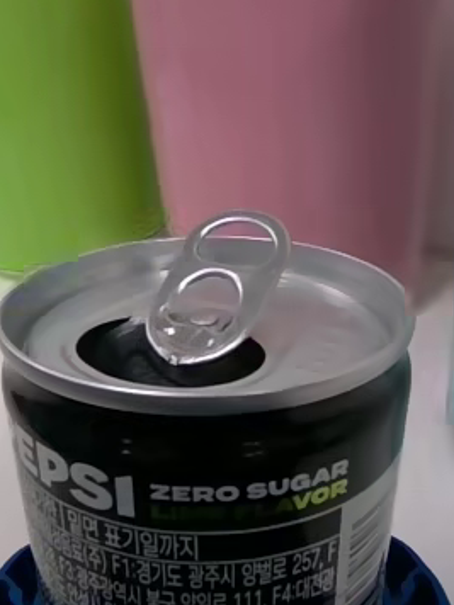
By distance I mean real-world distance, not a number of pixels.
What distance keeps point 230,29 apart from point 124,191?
18.2 centimetres

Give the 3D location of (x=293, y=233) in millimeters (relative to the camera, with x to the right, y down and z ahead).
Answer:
(32, -33, 325)

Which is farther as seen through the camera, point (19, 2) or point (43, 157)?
point (43, 157)

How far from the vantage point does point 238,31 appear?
0.932 ft

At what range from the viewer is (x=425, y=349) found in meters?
0.347

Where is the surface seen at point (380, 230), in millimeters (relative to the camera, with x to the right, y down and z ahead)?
(75, -35, 333)

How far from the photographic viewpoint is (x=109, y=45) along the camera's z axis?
0.402m

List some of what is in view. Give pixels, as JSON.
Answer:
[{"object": "aluminum can", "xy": [206, 503]}]

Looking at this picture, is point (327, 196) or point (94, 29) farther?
point (94, 29)

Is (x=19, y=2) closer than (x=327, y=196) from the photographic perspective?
No

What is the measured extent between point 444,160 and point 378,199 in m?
0.102

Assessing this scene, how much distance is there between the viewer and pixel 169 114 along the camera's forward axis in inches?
12.94

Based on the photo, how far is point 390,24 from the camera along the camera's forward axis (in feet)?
0.937

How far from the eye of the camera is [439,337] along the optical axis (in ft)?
1.166

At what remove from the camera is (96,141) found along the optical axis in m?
0.423

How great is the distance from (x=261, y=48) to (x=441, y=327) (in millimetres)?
177

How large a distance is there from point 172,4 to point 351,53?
80 millimetres

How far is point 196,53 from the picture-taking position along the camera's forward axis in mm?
298
